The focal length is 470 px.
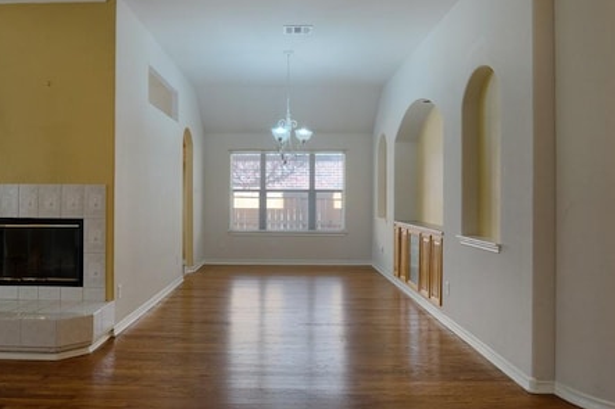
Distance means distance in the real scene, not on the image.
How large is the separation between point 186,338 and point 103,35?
2.89 meters

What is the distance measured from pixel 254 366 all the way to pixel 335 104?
5950 mm

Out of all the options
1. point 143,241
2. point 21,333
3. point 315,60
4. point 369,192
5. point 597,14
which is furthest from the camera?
point 369,192

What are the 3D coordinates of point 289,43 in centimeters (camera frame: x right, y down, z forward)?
(-23, -198, 573)

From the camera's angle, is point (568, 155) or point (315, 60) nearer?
point (568, 155)

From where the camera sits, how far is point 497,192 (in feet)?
13.8

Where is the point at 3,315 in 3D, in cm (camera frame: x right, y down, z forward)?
(-246, 90, 364)

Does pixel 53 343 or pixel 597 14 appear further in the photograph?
pixel 53 343

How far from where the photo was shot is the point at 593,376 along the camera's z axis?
2.99 m

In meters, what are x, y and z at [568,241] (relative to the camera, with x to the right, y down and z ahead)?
(1.63, 0.23, 3.10)

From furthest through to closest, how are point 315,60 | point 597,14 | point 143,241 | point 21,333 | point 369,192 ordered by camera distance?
point 369,192 → point 315,60 → point 143,241 → point 21,333 → point 597,14

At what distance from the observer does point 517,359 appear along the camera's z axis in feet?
11.3

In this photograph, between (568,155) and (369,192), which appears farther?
(369,192)

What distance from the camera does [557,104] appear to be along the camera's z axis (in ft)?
10.4

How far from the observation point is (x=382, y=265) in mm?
8312

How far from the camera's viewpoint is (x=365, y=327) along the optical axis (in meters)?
4.78

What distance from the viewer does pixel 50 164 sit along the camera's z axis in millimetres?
4147

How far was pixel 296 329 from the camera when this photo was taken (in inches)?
183

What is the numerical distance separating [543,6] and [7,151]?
449cm

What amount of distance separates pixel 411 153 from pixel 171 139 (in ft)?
11.9

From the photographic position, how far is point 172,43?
568 cm

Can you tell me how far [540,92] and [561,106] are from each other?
0.16 meters

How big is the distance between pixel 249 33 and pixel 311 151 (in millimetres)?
4204
